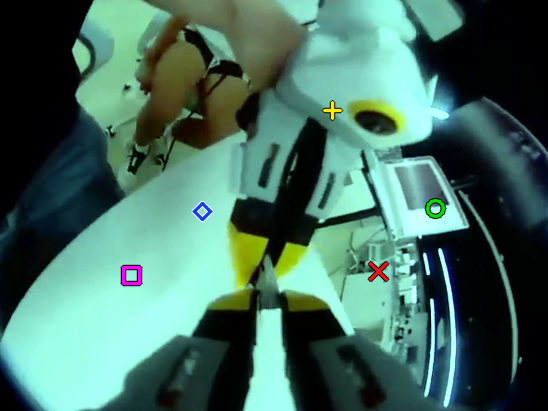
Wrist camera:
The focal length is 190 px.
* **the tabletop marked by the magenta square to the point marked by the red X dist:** 313 centimetres.
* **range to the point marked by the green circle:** 42 centimetres.
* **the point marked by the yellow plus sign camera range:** 8 centimetres.
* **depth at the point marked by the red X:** 256 centimetres.
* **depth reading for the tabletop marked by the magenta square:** 13 centimetres.
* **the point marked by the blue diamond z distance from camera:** 22 centimetres.
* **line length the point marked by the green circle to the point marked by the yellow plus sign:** 56 centimetres.
